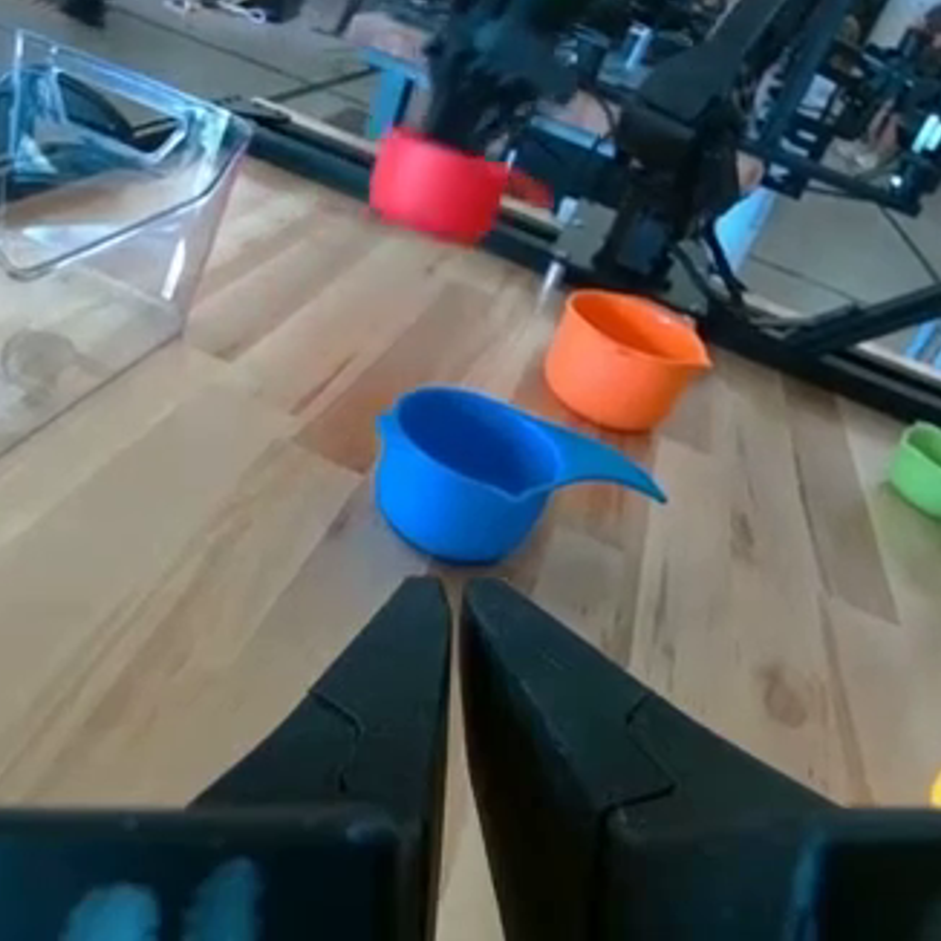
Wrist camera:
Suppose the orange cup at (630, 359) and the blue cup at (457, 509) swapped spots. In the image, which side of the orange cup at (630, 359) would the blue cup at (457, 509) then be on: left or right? right
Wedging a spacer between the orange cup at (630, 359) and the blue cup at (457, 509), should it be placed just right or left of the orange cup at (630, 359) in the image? left
